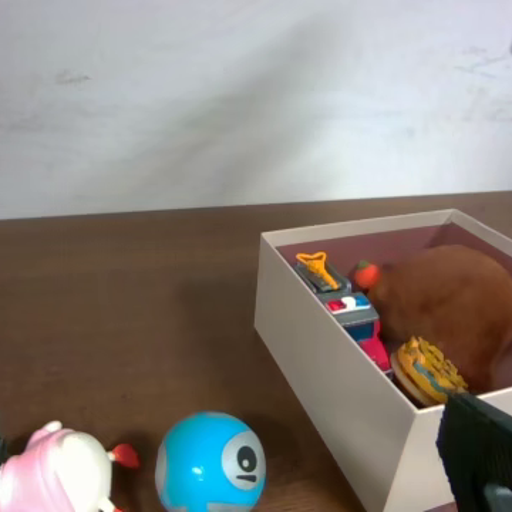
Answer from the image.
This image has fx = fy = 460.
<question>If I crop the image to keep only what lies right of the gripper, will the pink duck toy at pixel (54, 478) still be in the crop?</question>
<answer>no</answer>
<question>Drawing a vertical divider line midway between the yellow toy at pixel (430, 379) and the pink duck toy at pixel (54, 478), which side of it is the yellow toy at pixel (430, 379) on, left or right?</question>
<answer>right</answer>
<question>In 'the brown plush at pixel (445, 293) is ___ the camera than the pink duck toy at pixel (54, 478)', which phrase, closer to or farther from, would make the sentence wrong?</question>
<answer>closer to</answer>
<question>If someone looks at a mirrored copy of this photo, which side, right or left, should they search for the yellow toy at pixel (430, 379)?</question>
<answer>left</answer>
